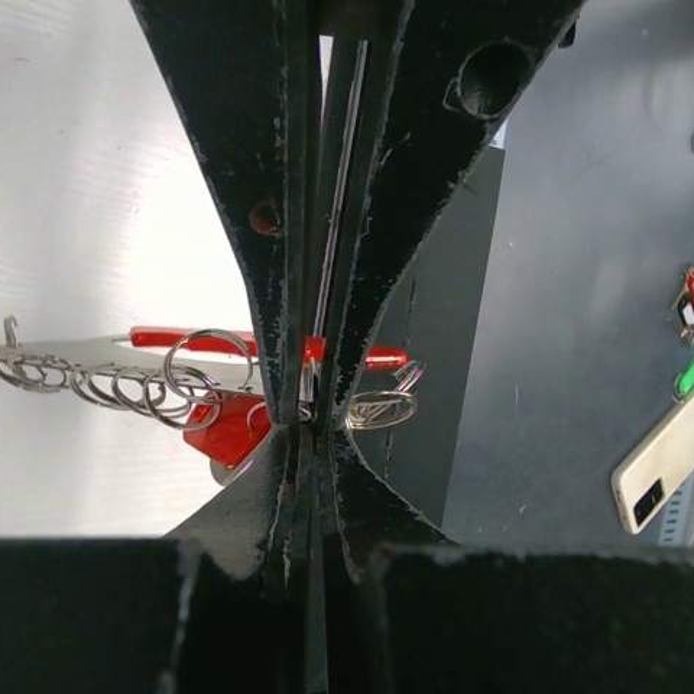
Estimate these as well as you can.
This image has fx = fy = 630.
sideways move needed to align with the red-tagged key at (230, 431)?
=> left: 2.3 centimetres
Give me the depth of the red-tagged key at (230, 431).
=> 16.4 centimetres
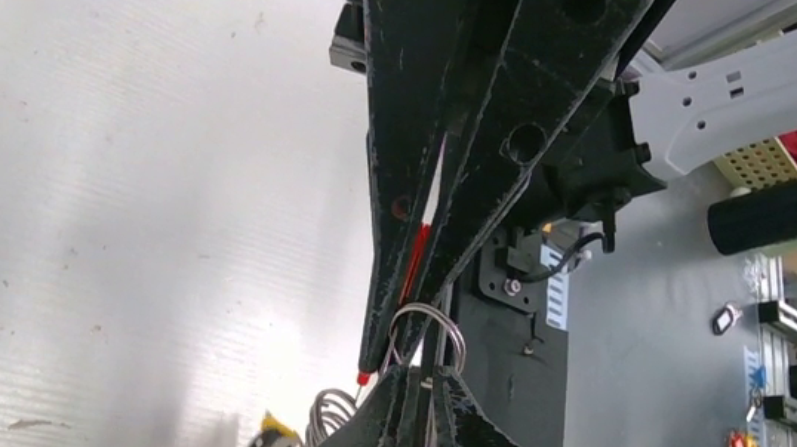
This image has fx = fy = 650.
sideways move needed to align with the yellow tag at (273, 424)?
=> left: 9.4 centimetres
Give me the depth of the yellow tag at (273, 424).
=> 38.4 centimetres
